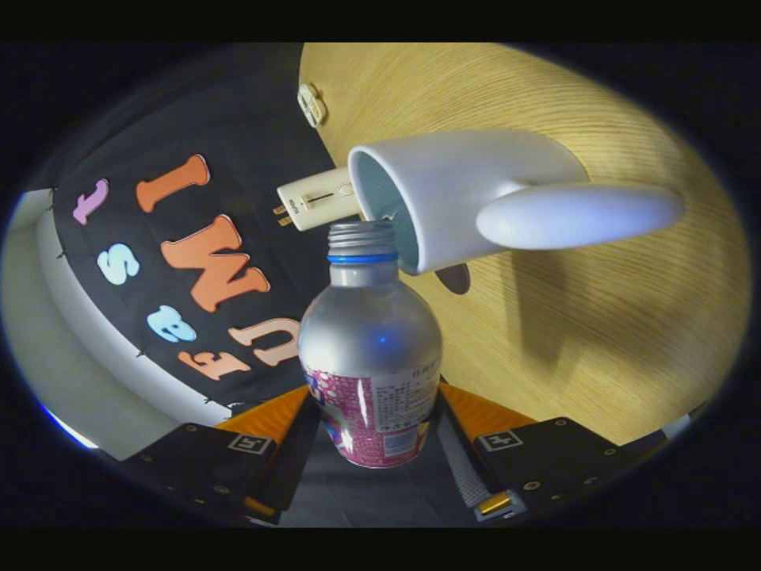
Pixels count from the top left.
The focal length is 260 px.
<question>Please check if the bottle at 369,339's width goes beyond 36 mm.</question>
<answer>Yes</answer>
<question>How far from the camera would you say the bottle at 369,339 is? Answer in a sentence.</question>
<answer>The estimated depth of the bottle at 369,339 from the camera is 95 mm.</answer>
